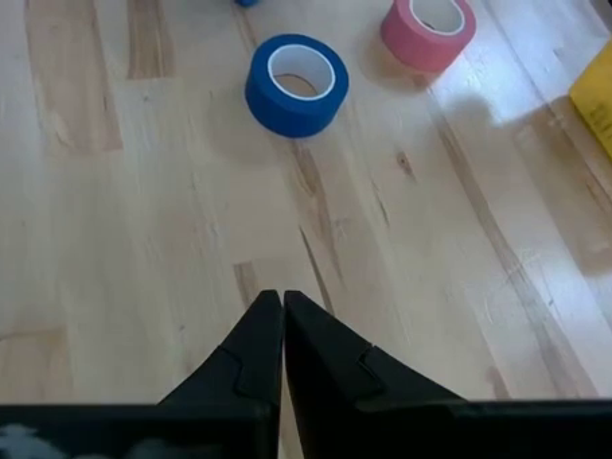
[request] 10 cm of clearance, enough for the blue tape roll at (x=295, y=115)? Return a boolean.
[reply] true
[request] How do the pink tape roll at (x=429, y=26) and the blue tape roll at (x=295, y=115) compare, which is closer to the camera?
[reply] the blue tape roll
